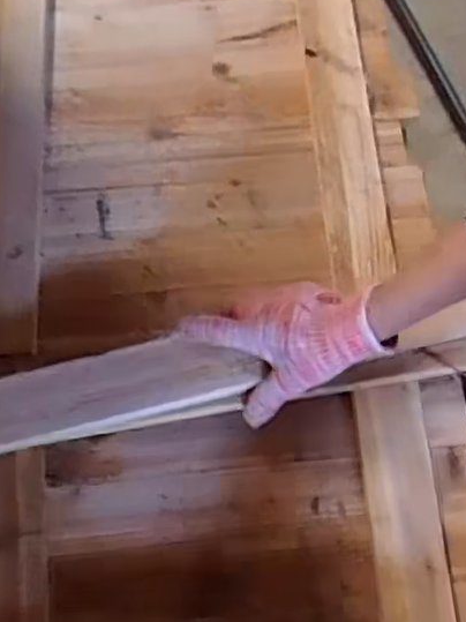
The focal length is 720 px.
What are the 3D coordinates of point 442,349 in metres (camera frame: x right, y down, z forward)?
(0.196, 0.037, 0.668)

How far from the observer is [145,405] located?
2.068ft

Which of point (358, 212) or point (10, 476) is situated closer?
point (10, 476)

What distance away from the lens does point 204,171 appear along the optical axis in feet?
2.59

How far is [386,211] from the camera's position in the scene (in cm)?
75.6

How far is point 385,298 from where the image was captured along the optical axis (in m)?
0.56

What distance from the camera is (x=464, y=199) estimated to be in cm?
168.0

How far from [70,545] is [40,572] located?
3.4cm

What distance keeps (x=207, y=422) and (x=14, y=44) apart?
1.591ft

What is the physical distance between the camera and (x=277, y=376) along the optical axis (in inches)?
24.32

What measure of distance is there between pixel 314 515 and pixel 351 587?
0.232ft

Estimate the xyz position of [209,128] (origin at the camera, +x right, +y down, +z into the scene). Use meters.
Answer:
(-0.025, -0.196, 0.808)

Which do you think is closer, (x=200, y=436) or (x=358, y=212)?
(x=200, y=436)

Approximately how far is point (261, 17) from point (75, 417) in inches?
20.76

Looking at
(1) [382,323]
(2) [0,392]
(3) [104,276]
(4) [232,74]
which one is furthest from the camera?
(4) [232,74]

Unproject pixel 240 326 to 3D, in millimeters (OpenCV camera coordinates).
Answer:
(7, 14, 630)

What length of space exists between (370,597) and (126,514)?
0.752ft

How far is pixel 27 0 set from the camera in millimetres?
873

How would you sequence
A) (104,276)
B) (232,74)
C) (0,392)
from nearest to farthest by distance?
(0,392) < (104,276) < (232,74)

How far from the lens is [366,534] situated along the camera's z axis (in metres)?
0.64

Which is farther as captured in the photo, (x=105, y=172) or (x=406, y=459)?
(x=105, y=172)

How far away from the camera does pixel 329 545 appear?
0.63 m

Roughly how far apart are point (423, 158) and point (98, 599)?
4.223 feet
